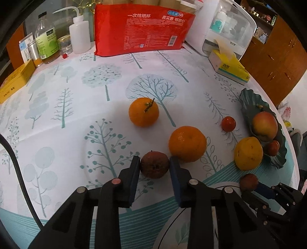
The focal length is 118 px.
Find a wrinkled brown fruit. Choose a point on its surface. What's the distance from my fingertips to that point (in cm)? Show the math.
Where the fingertips would meet: pixel (152, 160), depth ~ 13.1 cm
Wrinkled brown fruit: pixel (154, 165), depth ~ 11.2 cm
Forward = object depth - fingertip depth = 11.2 - 13.1 = -1.9 cm
Right of the fingertips ~ 0.2 cm
Down from the fingertips ~ 0.0 cm
Distance = sqrt(forward**2 + right**2 + down**2) = sqrt((-1.9)**2 + 0.2**2 + 0.0**2) = 1.9 cm
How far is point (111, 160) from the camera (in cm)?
13.5
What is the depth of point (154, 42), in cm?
26.4
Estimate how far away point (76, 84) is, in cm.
18.6
